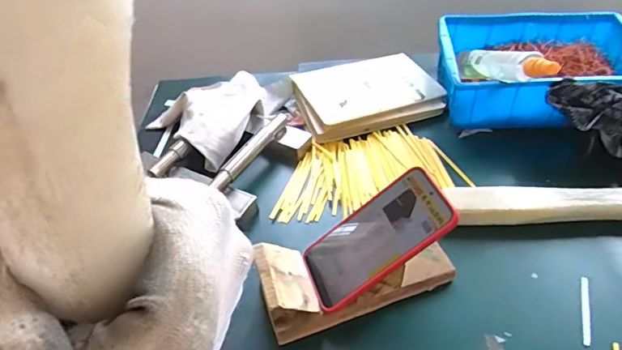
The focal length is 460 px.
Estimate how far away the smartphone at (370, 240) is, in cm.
47.3
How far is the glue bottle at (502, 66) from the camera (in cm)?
62.6
